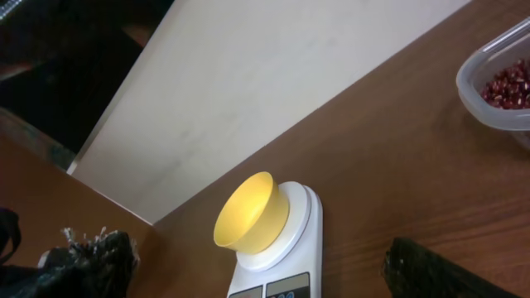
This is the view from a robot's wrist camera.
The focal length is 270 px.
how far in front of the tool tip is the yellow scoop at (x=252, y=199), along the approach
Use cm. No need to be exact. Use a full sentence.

The fingertips would draw even with the yellow scoop at (x=252, y=199) after a forward move of 28 centimetres.

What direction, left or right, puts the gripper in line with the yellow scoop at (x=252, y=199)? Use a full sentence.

To reach the yellow scoop at (x=252, y=199), the hand has to go left.

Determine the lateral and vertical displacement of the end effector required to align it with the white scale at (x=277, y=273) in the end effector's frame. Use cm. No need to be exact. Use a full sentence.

Aligning the claw with the white scale at (x=277, y=273) in the gripper's frame takes 2 centimetres right and 20 centimetres down.

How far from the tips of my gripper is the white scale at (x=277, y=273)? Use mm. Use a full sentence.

The separation between the fingertips and the white scale at (x=277, y=273) measures 260 millimetres.

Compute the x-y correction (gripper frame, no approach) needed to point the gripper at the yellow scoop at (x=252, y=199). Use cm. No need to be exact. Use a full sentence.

The in-plane displacement from the gripper axis to the yellow scoop at (x=252, y=199) amounts to 2 centimetres left and 18 centimetres down.

